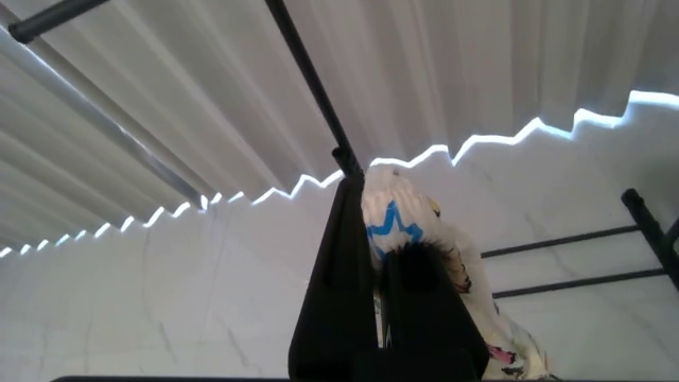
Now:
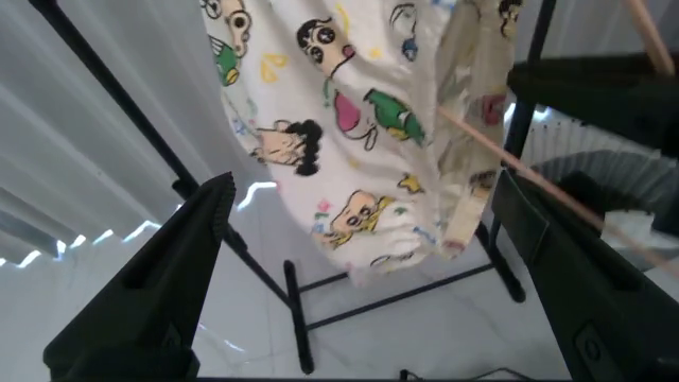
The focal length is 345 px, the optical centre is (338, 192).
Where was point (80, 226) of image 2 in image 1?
[220, 185]
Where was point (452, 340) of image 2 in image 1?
[600, 351]
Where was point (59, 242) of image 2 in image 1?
[203, 197]
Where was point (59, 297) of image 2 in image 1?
[203, 245]
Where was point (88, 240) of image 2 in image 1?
[224, 198]
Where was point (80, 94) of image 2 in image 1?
[233, 65]
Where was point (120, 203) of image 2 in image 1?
[254, 167]
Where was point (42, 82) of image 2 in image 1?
[206, 54]
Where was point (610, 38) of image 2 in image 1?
out of view
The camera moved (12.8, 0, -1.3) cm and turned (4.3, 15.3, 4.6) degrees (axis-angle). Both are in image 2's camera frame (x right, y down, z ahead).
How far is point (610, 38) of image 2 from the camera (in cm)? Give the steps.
Same point in image 1: out of view, so can't triangulate
Estimated depth ≈ 134.3 cm
